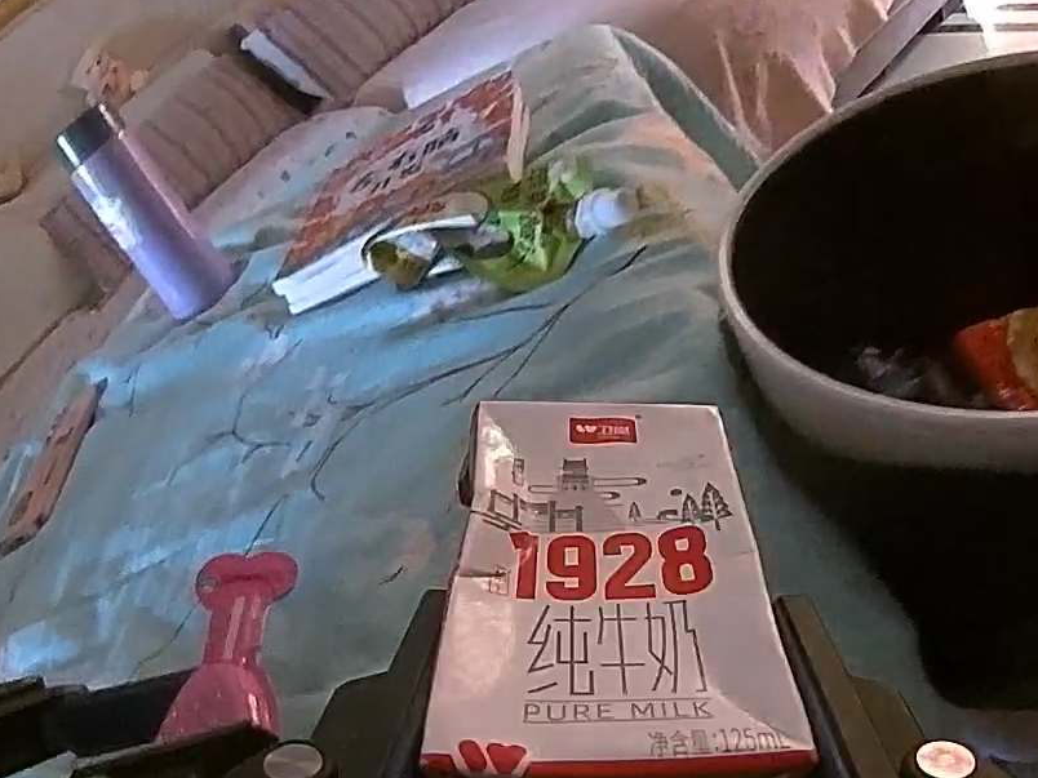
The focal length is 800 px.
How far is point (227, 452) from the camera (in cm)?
38.0
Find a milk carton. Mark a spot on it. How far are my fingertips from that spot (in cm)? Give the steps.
Where the fingertips would meet: pixel (614, 626), depth ≈ 12.9 cm
Milk carton: pixel (619, 728), depth ≈ 8.8 cm
Forward = object depth - fingertip depth = 8.8 - 12.9 = -4.1 cm
Right of the fingertips ≈ 0.0 cm
Down from the fingertips ≈ 0.1 cm
Distance = √(forward² + right² + down²) = √((-4.1)² + 0.0² + 0.1²) = 4.1 cm
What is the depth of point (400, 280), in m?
0.384
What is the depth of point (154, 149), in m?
1.758
